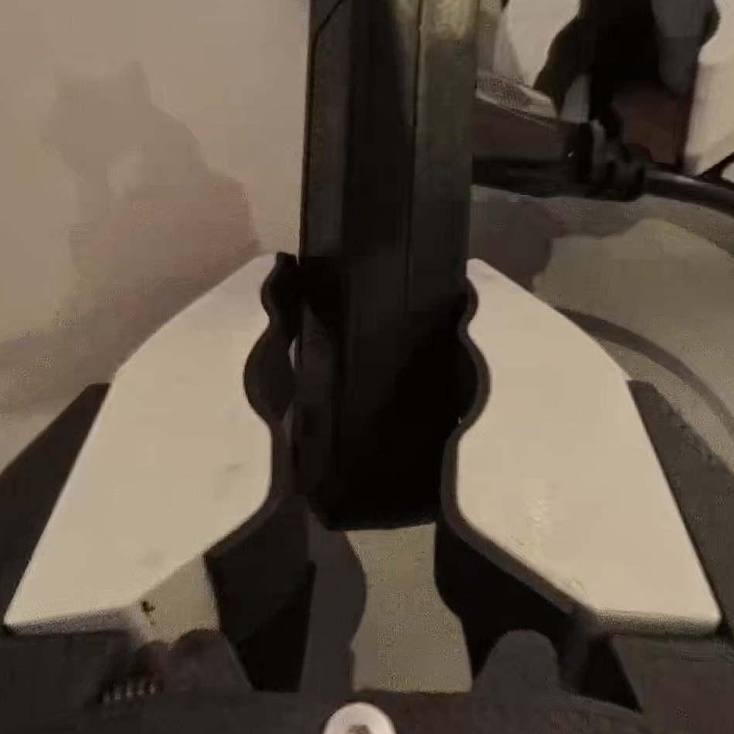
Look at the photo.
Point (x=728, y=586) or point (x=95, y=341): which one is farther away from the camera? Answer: point (x=95, y=341)
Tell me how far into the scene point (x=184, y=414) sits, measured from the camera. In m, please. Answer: 0.088
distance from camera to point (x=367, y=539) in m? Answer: 0.178
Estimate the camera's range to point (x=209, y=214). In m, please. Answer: 0.186
